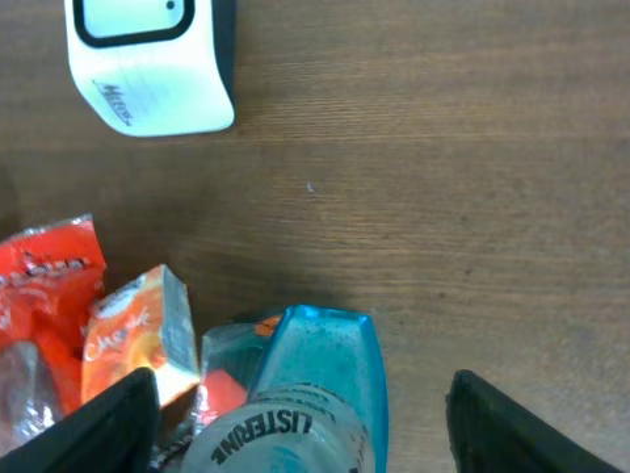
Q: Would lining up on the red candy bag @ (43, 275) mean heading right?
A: No.
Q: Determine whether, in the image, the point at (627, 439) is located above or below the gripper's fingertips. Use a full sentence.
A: In the image, the point at (627, 439) is below the gripper's fingertips.
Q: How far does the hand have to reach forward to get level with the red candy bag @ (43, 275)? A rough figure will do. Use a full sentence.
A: The gripper's remaining advance to be level with the red candy bag @ (43, 275) is 13 cm.
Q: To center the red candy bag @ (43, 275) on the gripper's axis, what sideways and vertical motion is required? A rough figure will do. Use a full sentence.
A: It's 14 cm left and 4 cm down in the gripper's frame.
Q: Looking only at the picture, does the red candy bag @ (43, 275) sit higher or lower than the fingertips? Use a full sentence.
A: The red candy bag @ (43, 275) is higher in the picture.
